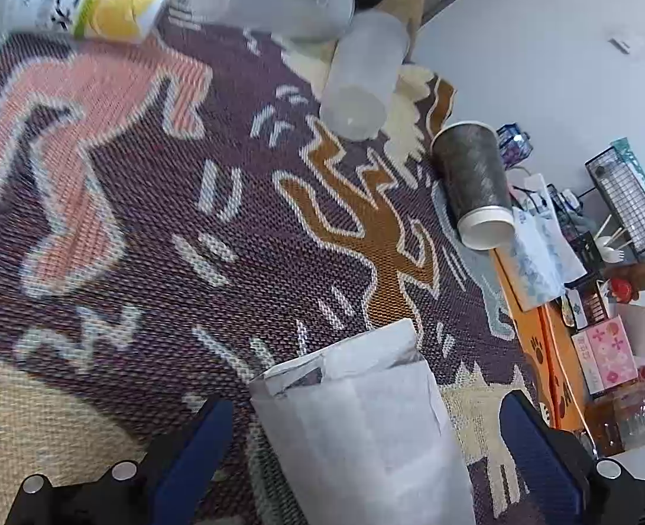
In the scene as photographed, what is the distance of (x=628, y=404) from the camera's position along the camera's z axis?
1.320 feet

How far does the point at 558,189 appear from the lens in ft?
2.84

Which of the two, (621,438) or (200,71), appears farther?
(621,438)

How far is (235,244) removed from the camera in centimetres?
17.8

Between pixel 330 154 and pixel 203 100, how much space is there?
108mm

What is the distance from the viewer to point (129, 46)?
18.9 cm

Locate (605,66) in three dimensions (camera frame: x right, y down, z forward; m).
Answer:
(0.852, -0.656, 0.758)

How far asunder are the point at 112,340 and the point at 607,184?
891 mm

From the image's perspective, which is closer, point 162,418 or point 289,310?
point 162,418

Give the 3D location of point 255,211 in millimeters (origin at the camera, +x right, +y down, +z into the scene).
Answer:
(-38, -28, 199)

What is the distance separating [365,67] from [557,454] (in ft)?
1.04

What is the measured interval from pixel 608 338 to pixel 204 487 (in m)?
0.72

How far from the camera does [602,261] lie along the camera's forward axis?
572mm

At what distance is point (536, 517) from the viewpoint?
9.14 inches

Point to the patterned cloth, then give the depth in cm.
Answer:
(127,226), 14.4 cm

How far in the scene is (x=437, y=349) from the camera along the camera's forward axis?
24.7cm

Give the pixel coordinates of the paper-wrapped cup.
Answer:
[370,463]

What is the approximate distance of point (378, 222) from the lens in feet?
0.90
